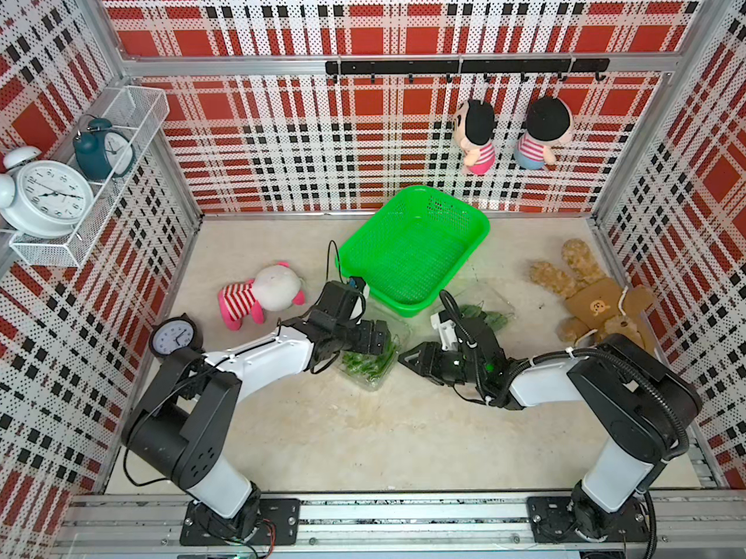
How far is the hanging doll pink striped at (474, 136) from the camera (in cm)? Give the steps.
Physical size ~ 17.1 cm
Opposite edges: (472, 99), (476, 174)
Size in the image = sqrt((476 - 472)**2 + (174 - 99)**2) = 75 px
Focal length ~ 430 px
Depth = focal length * physical size / size in the image = 430 * 17.1 / 75 = 98.0 cm
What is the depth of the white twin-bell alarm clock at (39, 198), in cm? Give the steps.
Physical size ~ 12.2 cm
Opposite edges: (22, 235), (56, 162)
Size in the image = sqrt((56 - 22)**2 + (235 - 162)**2) = 81 px
Depth = focal length * physical size / size in the image = 430 * 12.2 / 81 = 64.8 cm
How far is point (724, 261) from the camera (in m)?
0.834
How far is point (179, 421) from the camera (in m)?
0.476
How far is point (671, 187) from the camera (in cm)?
98.4
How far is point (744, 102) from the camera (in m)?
0.785
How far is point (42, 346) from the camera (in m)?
0.715
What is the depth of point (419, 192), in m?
1.175
